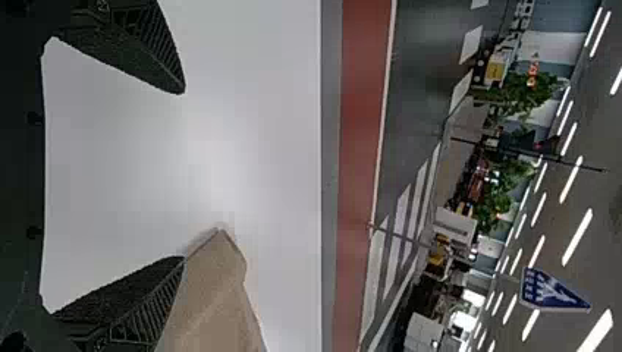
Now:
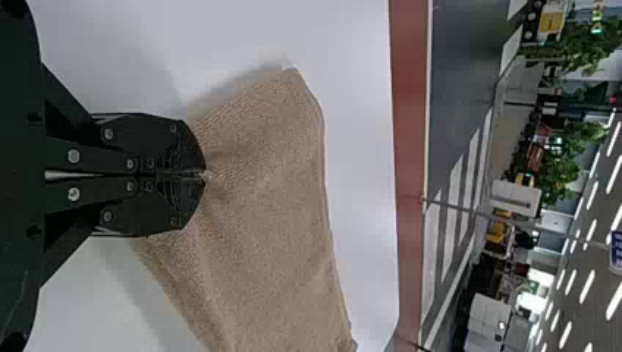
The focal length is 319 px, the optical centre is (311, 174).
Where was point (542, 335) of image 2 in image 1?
[470, 351]
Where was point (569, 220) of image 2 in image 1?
[501, 247]
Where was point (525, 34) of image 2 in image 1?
[475, 78]
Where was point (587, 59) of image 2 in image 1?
[522, 107]
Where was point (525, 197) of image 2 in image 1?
[463, 226]
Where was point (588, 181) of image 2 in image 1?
[519, 213]
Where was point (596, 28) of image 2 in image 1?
[530, 82]
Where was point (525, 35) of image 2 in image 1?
[475, 79]
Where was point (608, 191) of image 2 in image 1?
[532, 223]
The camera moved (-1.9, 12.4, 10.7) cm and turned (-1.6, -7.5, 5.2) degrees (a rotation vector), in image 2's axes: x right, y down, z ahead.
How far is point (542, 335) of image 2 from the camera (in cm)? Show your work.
Match in image 1: (470, 351)
Lens distortion: small
With the camera's turn undone = (470, 351) rotated by (1.6, 7.5, -5.2) degrees = (540, 335)
Parallax in x = 540 − 542 = -2 px, too small to triangulate
Depth by eye ≈ 904.3 cm
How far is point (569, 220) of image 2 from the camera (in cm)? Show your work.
Match in image 1: (501, 247)
Lens distortion: small
With the camera's turn undone = (501, 247) rotated by (1.6, 7.5, -5.2) degrees = (568, 223)
Parallax in y = 223 − 220 = 3 px, too small to triangulate
Depth by eye ≈ 1091.7 cm
